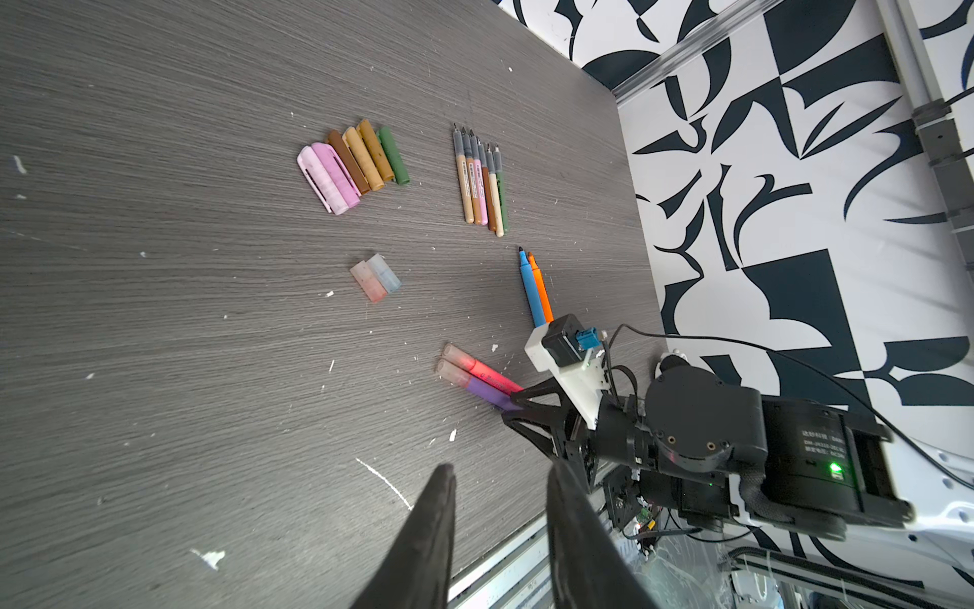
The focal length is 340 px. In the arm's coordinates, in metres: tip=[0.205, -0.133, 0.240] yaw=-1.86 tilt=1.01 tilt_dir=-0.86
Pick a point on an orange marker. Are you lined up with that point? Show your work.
Orange marker: pixel (539, 282)
Going straight down, the gripper lands at: (294, 442)
Gap right in the picture ≈ 0.269 m
Gap up in the picture ≈ 0.181 m
Picture right, in the arm's axes = (cos(yaw), sin(yaw)) = (cos(-1.86), sin(-1.86)) = (-0.285, -0.958)
Picture up, in the arm's axes = (-sin(yaw), cos(yaw)) = (0.958, -0.285)
Move = gap right * picture right + gap up * picture up = 0.269 * (-0.285, -0.958) + 0.181 * (0.958, -0.285) = (0.097, -0.309) m
Goal = tip + move = (0.205, -0.133) + (0.097, -0.309) = (0.302, -0.442) m
Distance to move = sqrt(0.097^2 + (-0.309)^2) = 0.324 m
Lined up (within 0.02 m)? 0.324 >= 0.02, so no
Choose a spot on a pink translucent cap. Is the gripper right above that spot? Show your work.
Pink translucent cap: pixel (458, 358)
Going straight down, the gripper lands at: (294, 442)
Gap right in the picture ≈ 0.144 m
Gap up in the picture ≈ 0.072 m
Picture right, in the arm's axes = (cos(yaw), sin(yaw)) = (cos(-1.86), sin(-1.86)) = (-0.285, -0.958)
Picture up, in the arm's axes = (-sin(yaw), cos(yaw)) = (0.958, -0.285)
Move = gap right * picture right + gap up * picture up = 0.144 * (-0.285, -0.958) + 0.072 * (0.958, -0.285) = (0.028, -0.158) m
Goal = tip + move = (0.205, -0.133) + (0.028, -0.158) = (0.233, -0.291) m
Distance to move = sqrt(0.028^2 + (-0.158)^2) = 0.160 m
Lined up (within 0.02 m)? 0.160 >= 0.02, so no
